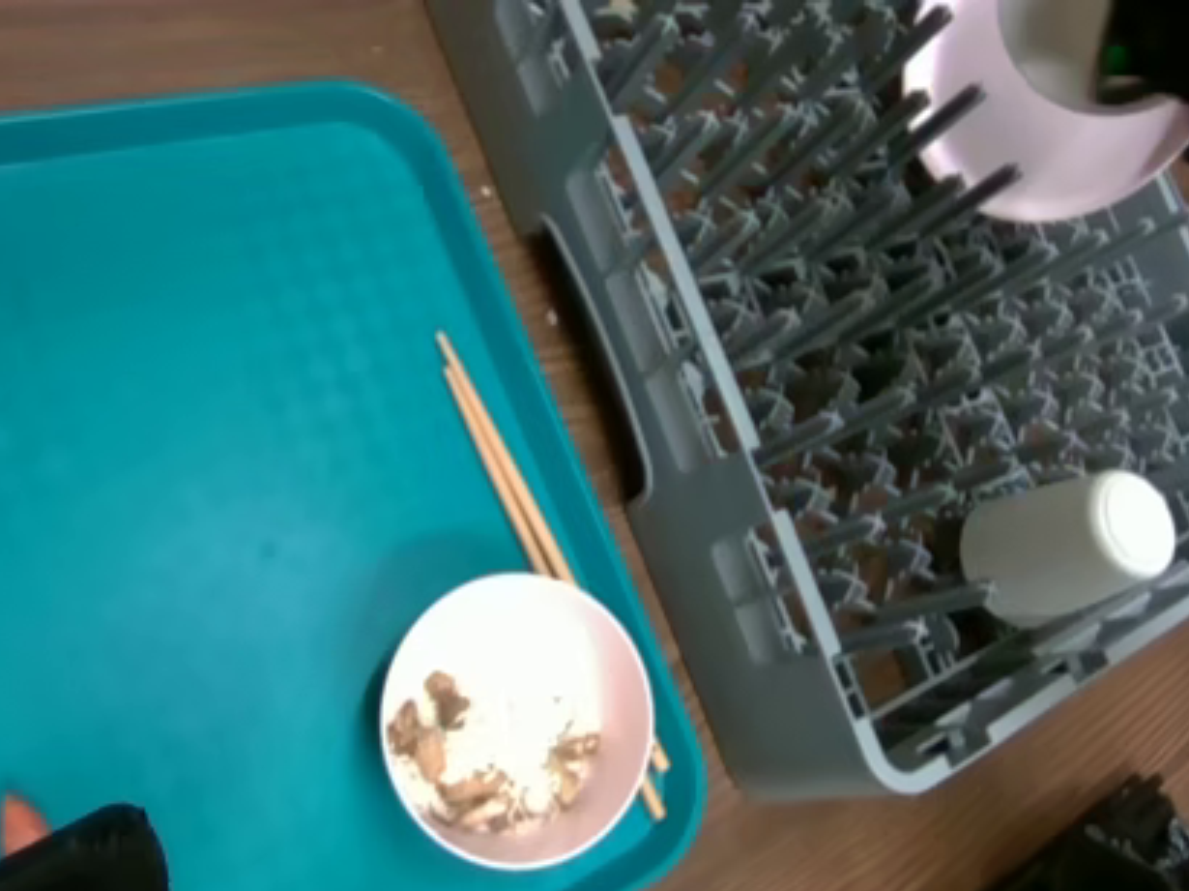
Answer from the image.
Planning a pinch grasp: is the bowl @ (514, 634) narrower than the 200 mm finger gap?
yes
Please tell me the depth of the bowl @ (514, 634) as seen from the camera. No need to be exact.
roughly 42 cm
